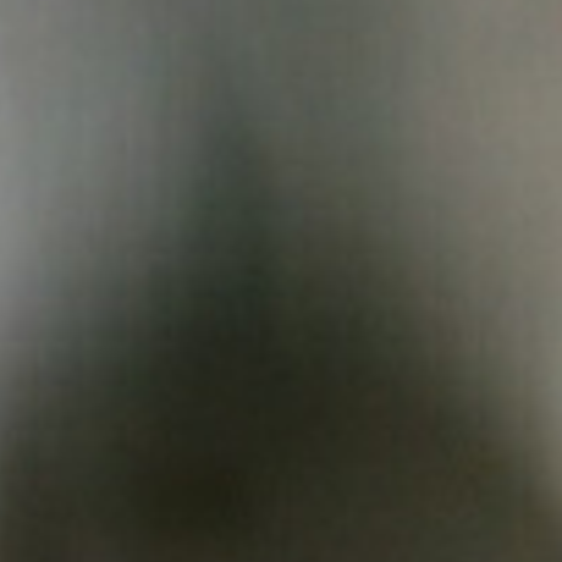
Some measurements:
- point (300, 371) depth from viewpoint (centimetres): 9.8
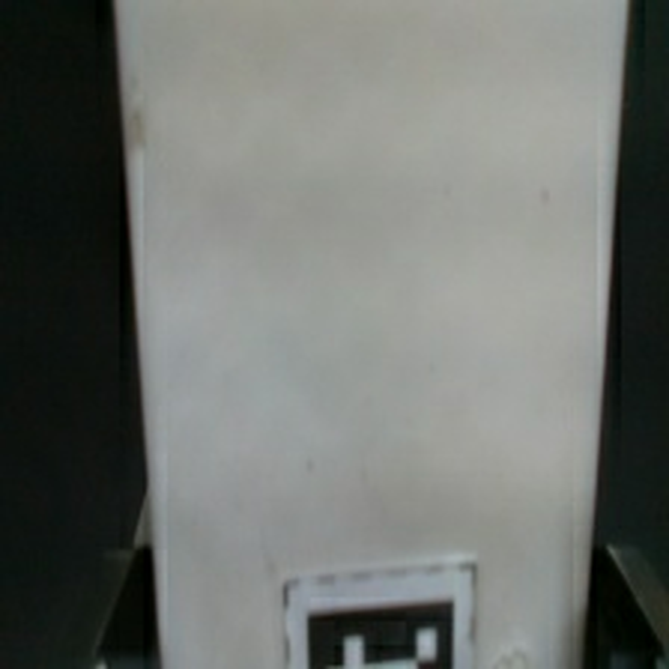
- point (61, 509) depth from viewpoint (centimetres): 22.0
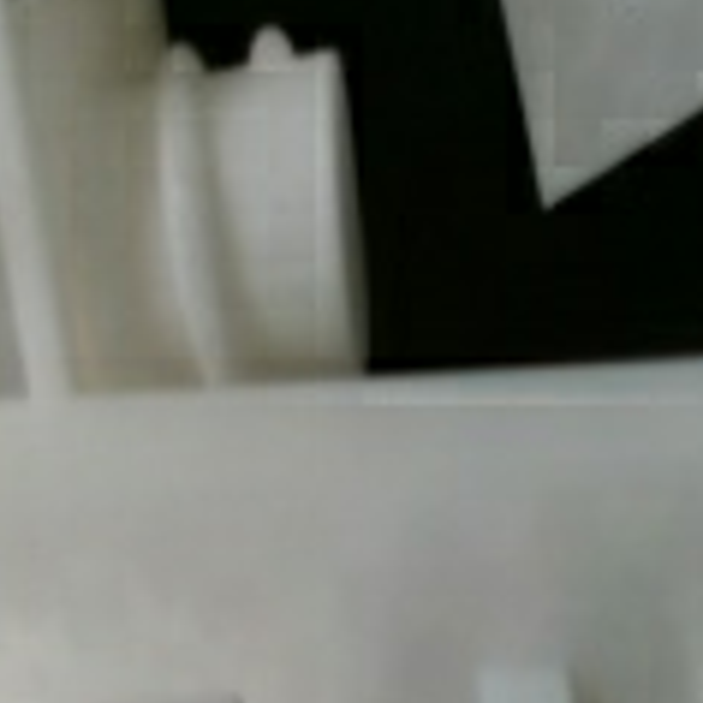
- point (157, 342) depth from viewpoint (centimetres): 9.4
